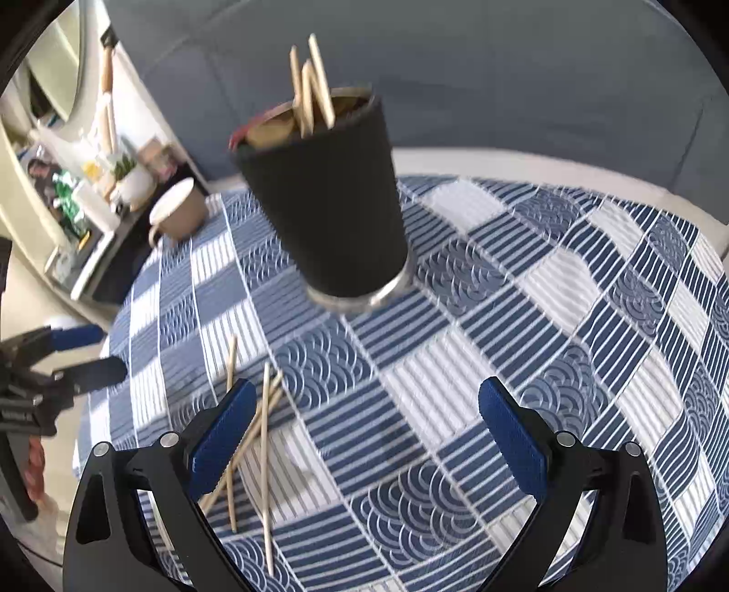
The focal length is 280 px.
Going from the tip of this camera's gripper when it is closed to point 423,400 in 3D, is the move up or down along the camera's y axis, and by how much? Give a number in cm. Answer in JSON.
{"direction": "down", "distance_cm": 3.7}

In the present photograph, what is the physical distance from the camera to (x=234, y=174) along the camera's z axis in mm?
486

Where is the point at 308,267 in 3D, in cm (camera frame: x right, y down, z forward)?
(-4.6, -2.9, 22.7)

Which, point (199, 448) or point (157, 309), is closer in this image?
point (199, 448)

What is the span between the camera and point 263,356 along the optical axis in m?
0.250

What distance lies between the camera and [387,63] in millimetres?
258

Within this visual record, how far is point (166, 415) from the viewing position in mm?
237

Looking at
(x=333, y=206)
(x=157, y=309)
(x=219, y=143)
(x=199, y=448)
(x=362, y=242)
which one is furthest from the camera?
(x=219, y=143)

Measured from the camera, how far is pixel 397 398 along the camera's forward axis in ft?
0.673

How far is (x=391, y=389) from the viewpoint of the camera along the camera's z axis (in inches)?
8.28

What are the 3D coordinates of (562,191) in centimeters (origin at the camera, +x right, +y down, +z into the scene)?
(25.7, -14.4, 27.4)

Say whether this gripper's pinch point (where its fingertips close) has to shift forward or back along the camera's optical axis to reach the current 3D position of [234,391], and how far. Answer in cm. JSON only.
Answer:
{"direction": "back", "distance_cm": 3.3}

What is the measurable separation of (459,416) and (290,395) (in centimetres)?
13.9

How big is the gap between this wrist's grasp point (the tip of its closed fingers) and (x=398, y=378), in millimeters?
91

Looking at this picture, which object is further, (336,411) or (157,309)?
(157,309)

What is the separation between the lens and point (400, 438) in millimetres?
189

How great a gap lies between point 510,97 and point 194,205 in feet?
1.609

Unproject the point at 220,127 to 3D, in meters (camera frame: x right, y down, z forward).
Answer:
(-0.258, -0.317, 0.385)

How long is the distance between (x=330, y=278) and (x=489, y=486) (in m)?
0.205

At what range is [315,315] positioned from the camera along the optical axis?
0.860ft

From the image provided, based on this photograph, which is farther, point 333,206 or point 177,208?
point 177,208

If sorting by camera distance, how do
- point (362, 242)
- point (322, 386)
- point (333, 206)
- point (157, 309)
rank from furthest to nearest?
point (157, 309) → point (322, 386) → point (362, 242) → point (333, 206)

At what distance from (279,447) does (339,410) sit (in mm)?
61

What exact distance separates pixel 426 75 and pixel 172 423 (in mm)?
508

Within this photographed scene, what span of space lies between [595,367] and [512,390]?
83mm

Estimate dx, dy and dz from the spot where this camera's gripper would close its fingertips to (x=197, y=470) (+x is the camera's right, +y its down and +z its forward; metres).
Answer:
(-0.049, 0.012, -0.069)

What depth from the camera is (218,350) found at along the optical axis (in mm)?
266
